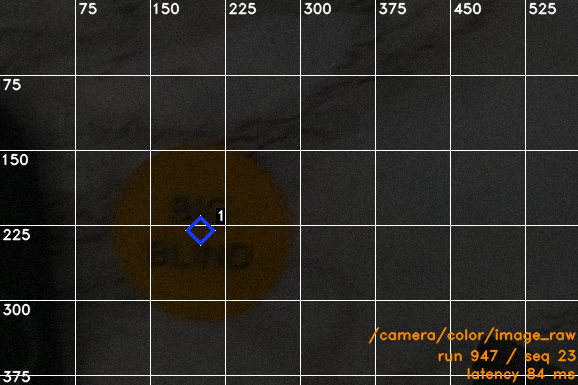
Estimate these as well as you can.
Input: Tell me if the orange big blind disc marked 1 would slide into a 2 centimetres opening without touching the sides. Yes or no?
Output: No.
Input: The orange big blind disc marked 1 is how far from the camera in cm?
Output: 26.1 centimetres.
